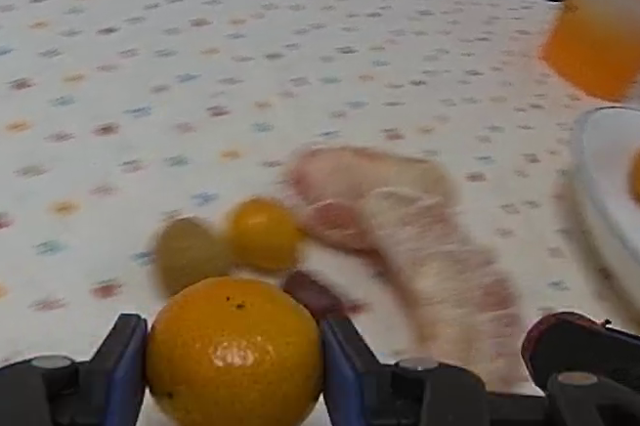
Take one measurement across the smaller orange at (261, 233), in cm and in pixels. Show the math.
Actual size ≈ 2.5 cm
Endpoints: (226, 229), (299, 239)
Apparent size = √((299 - 226)² + (239 - 229)²) = 74 px
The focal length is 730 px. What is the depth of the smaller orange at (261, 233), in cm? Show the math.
Depth = focal length × actual size / apparent size = 730 × 2.5 / 74 = 24.7 cm
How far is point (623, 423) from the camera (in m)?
0.084
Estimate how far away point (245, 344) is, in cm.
13.3
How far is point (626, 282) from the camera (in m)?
0.272
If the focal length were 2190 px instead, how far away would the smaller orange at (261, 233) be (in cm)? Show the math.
Depth = focal length × actual size / apparent size = 2190 × 2.5 / 74 = 74.0 cm
